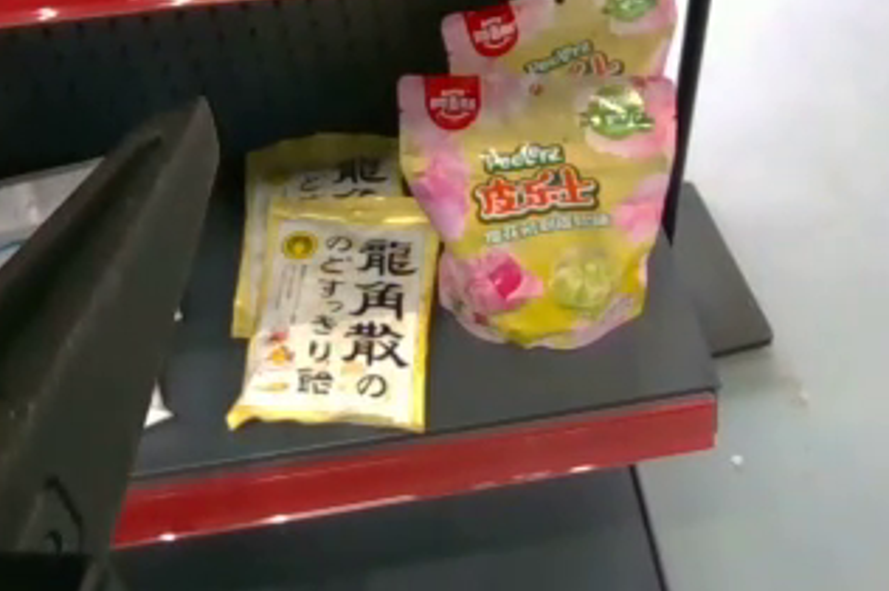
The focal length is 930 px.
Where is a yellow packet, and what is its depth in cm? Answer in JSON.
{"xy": [339, 347], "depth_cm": 65.2}
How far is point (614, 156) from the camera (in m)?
0.584
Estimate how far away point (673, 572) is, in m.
1.074
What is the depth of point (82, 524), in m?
0.086
